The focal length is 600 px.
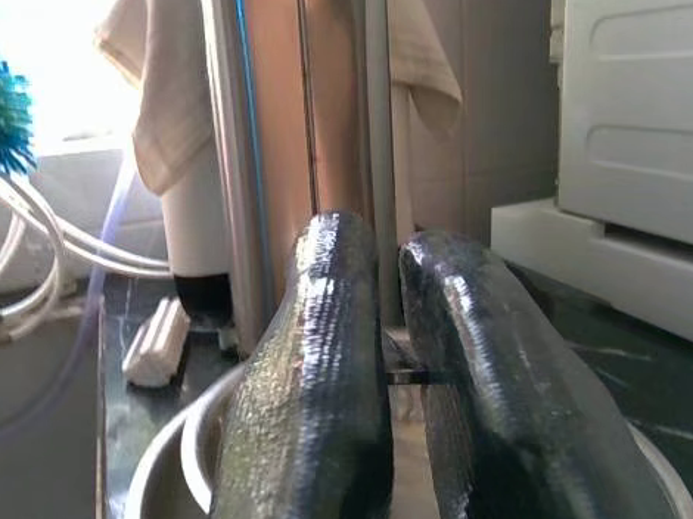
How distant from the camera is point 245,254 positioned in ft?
1.210

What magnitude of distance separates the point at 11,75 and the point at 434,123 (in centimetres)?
32.8

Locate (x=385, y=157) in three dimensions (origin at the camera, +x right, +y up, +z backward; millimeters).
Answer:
(24, 64, -367)

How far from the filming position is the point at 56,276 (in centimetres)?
41.8

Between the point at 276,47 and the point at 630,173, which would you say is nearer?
the point at 276,47

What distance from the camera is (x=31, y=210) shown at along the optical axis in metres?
0.449

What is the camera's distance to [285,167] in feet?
1.151

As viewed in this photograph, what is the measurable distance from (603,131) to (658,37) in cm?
8.1

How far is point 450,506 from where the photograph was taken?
0.069 metres

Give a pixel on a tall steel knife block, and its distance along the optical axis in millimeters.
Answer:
[297,129], 346 millimeters

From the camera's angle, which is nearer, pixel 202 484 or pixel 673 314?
pixel 202 484

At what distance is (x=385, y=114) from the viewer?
36.1 cm

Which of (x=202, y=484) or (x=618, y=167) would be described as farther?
(x=618, y=167)

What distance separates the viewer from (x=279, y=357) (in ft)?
0.207

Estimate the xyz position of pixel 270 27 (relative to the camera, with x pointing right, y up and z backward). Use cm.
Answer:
(-4.3, 13.3, -32.6)

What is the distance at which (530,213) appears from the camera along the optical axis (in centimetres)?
57.6

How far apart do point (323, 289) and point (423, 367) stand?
0.021 m

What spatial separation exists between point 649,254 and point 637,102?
0.114 m
